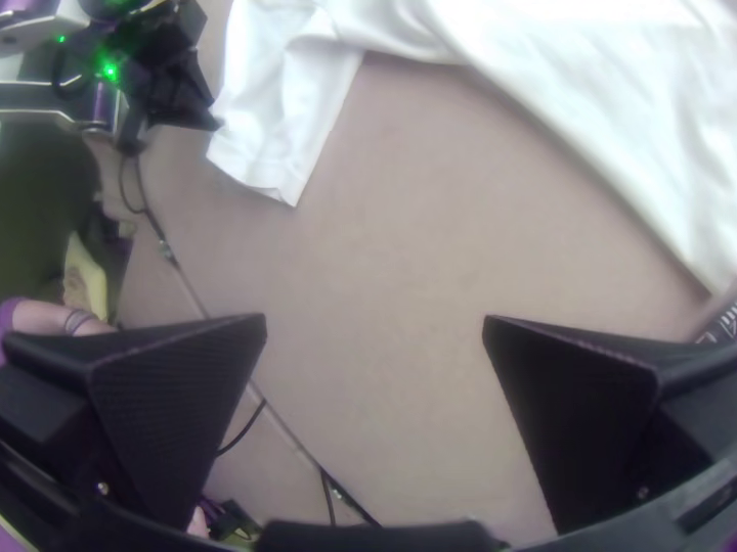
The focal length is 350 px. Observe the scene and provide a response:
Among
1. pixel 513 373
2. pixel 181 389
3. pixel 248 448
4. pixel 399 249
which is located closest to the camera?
pixel 181 389

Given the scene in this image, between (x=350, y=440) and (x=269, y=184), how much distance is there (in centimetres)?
24.8

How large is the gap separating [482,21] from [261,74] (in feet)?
0.706

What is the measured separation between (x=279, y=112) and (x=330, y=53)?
2.81 inches

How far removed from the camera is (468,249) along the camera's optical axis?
0.235 m

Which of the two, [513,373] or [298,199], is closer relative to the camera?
[513,373]

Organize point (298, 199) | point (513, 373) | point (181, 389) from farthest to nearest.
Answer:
1. point (298, 199)
2. point (513, 373)
3. point (181, 389)

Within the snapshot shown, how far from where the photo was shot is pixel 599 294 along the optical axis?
0.643 feet

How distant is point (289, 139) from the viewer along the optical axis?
270 millimetres

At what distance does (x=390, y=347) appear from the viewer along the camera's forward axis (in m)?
0.277

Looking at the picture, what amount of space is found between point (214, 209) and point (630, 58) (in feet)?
1.327

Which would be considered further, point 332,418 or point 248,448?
point 248,448

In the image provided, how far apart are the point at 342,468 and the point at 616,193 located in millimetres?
348

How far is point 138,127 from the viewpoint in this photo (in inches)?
15.05

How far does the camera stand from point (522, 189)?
21.0 centimetres

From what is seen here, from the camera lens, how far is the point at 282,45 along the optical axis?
0.277 m

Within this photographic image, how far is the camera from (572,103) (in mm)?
177

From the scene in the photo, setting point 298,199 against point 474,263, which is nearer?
point 474,263

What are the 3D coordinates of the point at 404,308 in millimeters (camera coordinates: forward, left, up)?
(265, -27, -25)

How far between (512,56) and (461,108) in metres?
0.054

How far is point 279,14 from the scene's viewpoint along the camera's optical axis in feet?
0.886

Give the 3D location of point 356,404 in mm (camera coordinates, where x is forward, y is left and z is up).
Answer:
(303, 11, -116)

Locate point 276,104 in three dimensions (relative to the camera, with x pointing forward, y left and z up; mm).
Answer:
(291, 87, 157)
